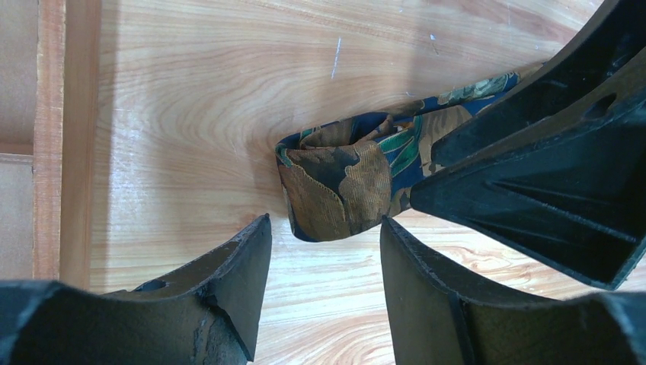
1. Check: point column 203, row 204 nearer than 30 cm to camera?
Yes
